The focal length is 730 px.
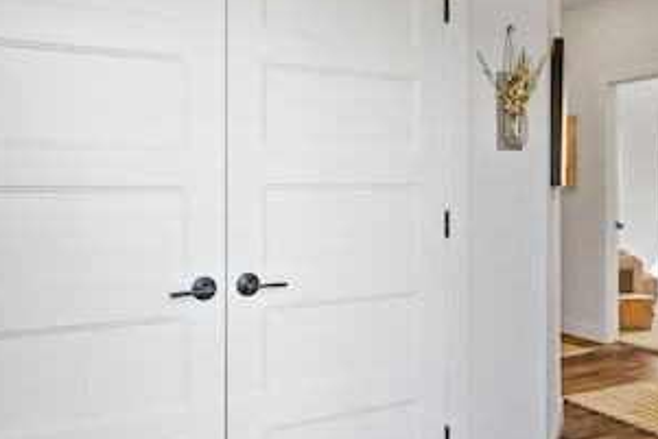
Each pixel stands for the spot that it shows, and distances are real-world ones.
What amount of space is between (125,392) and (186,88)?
0.86 metres

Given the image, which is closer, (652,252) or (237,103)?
(237,103)

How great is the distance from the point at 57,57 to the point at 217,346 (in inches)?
35.4

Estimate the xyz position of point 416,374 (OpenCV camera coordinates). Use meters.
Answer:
(0.31, 0.53, 2.50)

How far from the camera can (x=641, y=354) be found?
5.17 metres

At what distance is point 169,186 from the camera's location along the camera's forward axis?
2.13 meters

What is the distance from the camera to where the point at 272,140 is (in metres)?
2.25

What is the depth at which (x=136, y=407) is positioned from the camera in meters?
2.12

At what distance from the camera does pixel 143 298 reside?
211cm

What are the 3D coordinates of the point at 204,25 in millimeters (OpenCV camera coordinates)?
(-348, -559, 2150)

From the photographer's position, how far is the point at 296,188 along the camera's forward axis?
229cm

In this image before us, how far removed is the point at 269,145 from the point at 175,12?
458 millimetres

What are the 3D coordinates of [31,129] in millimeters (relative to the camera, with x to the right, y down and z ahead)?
(-748, -232, 1985)

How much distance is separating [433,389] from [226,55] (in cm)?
130

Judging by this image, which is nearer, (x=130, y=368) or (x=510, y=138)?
(x=130, y=368)

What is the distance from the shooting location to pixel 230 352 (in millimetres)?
2224

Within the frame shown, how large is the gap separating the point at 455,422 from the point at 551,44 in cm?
173

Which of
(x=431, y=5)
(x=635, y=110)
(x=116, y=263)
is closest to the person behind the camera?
(x=116, y=263)

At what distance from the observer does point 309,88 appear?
230 cm

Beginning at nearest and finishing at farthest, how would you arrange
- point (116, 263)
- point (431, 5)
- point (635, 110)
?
point (116, 263) → point (431, 5) → point (635, 110)

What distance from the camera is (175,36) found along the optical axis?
6.96ft

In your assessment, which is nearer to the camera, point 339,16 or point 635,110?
point 339,16

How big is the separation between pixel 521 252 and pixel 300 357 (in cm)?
91
